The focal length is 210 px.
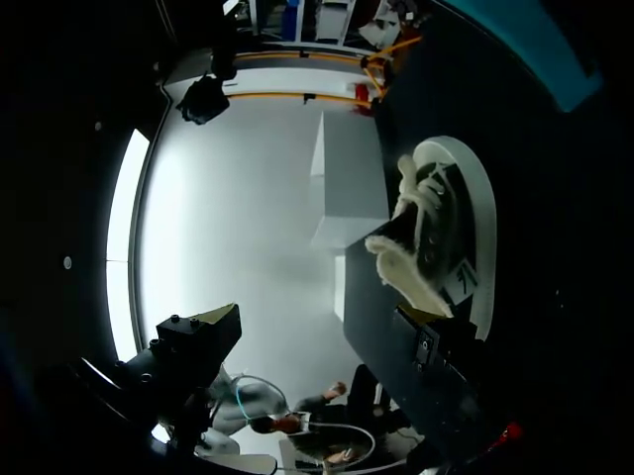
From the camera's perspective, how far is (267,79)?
5.626 ft

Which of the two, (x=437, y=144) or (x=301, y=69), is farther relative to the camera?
(x=301, y=69)

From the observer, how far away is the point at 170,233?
1.51 meters

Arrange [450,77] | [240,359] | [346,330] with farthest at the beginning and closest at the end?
[240,359], [346,330], [450,77]

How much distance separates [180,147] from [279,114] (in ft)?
3.45

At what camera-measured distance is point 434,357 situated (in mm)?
62

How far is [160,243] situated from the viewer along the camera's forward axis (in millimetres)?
1490

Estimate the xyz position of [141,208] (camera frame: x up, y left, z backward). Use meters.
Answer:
(0.270, 1.757, -1.504)

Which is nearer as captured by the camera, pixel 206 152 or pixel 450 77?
pixel 450 77

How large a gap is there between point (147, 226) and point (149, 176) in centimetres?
52.3

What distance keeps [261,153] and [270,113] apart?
490 millimetres

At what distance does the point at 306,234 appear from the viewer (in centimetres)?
164.0

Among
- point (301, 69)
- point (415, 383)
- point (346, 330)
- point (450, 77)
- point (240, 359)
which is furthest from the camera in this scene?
point (301, 69)

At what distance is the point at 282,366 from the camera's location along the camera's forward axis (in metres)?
1.48

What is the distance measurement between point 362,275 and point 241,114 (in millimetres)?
1971

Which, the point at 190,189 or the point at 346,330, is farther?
the point at 190,189

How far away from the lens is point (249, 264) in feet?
5.13

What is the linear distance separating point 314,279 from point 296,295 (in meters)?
0.19

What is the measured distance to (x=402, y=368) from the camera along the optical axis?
0.31 metres

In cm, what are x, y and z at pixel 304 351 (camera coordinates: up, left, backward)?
(-94.3, 11.9, -151.6)

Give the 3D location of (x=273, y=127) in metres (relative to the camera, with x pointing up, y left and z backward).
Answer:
(1.016, 0.425, -1.749)

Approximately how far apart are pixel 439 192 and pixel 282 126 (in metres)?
1.92

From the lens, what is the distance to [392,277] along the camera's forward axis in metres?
0.22
